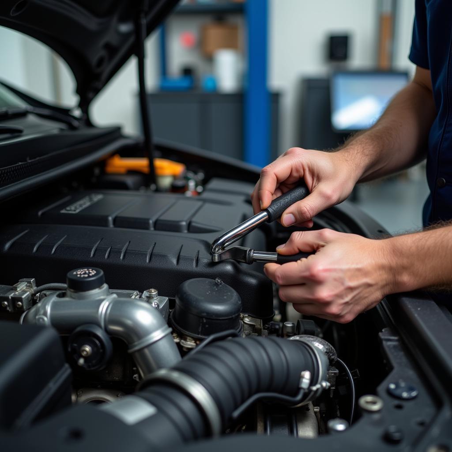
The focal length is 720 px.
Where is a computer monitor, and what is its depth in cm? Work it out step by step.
Position in the image: (361, 97)
Endpoints: (332, 116), (403, 72)
Size in the image = √((403 - 332)² + (116 - 72)²) = 84 px
Physical size ≈ 49.3 cm
Depth = focal length · physical size / size in the image = 720 · 49.3 / 84 = 422.6 cm
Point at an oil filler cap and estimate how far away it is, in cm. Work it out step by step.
Position in the image: (205, 307)
Endpoints: (173, 309), (241, 306)
Size in the image = √((241 - 173)² + (309 - 306)²) = 68 px
Physical size ≈ 9.6 cm
Depth = focal length · physical size / size in the image = 720 · 9.6 / 68 = 101.6 cm
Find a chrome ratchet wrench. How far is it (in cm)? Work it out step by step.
Position in the image: (251, 225)
Endpoints: (213, 261), (308, 193)
Size in the image = √((308 - 213)² + (261 - 193)²) = 117 px
Physical size ≈ 18.6 cm
Depth = focal length · physical size / size in the image = 720 · 18.6 / 117 = 114.5 cm
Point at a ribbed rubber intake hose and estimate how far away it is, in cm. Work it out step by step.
Position in the image: (224, 386)
Endpoints: (112, 413), (322, 352)
Size in the image = √((322 - 112)² + (413 - 352)²) = 219 px
Physical size ≈ 27.2 cm
Depth = focal length · physical size / size in the image = 720 · 27.2 / 219 = 89.4 cm
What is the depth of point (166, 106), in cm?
445.9
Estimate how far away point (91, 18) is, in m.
1.497
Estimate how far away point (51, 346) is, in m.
0.884
